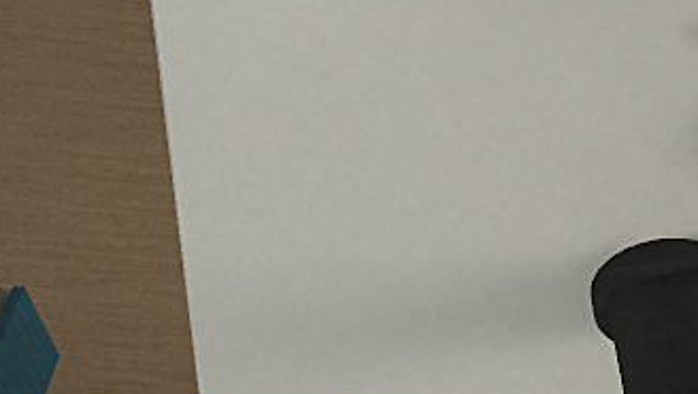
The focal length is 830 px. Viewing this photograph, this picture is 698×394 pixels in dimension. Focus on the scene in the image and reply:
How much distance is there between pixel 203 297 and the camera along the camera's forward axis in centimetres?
55.8

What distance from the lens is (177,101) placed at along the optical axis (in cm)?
44.7

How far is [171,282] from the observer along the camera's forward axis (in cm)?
181.0

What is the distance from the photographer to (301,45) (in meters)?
0.416

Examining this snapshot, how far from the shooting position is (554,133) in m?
0.440

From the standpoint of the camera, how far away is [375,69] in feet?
1.383

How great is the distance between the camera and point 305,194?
487 millimetres

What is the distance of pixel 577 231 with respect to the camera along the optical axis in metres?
0.490
